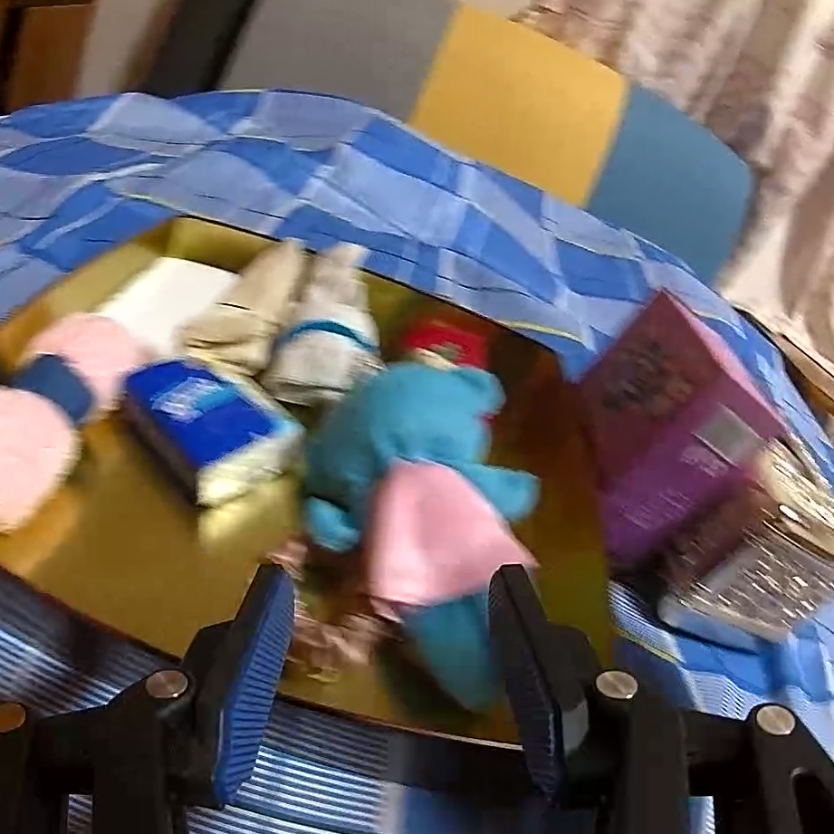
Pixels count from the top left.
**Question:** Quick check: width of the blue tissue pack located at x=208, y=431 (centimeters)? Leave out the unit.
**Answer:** 5.3

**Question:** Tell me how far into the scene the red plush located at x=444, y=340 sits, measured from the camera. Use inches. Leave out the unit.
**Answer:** 13.6

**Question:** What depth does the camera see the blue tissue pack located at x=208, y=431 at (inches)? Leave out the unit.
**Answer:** 8.8

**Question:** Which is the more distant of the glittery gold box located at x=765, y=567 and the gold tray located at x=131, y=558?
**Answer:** glittery gold box

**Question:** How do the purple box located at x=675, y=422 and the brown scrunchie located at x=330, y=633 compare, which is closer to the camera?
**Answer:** brown scrunchie

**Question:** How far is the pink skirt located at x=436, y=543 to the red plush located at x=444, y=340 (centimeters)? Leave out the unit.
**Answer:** 17.5

